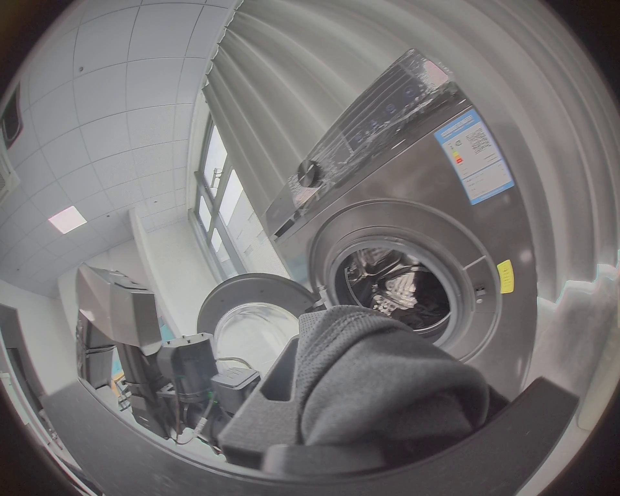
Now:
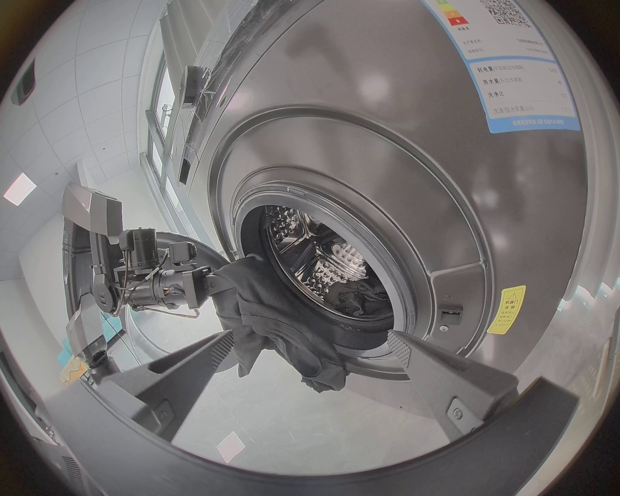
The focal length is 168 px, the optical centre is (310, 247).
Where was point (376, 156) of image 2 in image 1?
[431, 220]
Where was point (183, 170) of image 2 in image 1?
[282, 226]
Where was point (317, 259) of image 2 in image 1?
[374, 294]
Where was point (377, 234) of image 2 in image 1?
[434, 254]
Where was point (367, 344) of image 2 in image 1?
[433, 341]
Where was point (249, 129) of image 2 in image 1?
[360, 206]
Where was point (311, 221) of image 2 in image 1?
[368, 264]
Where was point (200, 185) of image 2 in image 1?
[300, 237]
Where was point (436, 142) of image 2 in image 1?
[453, 212]
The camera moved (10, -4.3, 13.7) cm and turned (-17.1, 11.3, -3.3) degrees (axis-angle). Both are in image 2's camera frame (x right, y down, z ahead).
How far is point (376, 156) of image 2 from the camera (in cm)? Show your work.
In image 1: (431, 220)
Lens distortion: too large to triangulate
Estimated depth ≈ 9.1 cm
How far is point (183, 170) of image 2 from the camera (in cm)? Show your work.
In image 1: (282, 226)
Lens distortion: too large to triangulate
Estimated depth ≈ 27.3 cm
